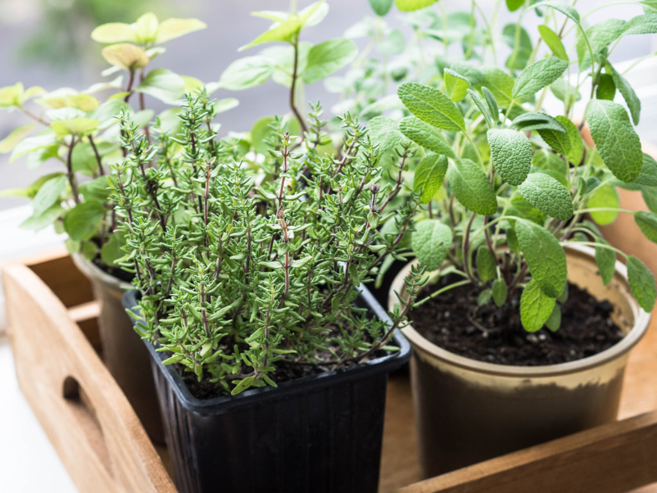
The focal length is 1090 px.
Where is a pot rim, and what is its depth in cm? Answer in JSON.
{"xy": [286, 385], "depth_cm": 51.4}
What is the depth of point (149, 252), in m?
0.499
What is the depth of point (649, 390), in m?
0.733
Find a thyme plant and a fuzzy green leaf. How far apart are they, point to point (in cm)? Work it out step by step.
Thyme plant: pixel (254, 248), depth ≈ 49.8 cm
Fuzzy green leaf: pixel (616, 138), depth ≈ 51.4 cm
Difference in the image plane ≈ 17.7 cm
Depth difference = 51.4 - 49.8 = 1.6 cm
Total distance = sqrt(difference in the image plane^2 + depth difference^2) = sqrt(17.7^2 + 1.6^2) = 17.8 cm
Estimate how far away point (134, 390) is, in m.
0.690
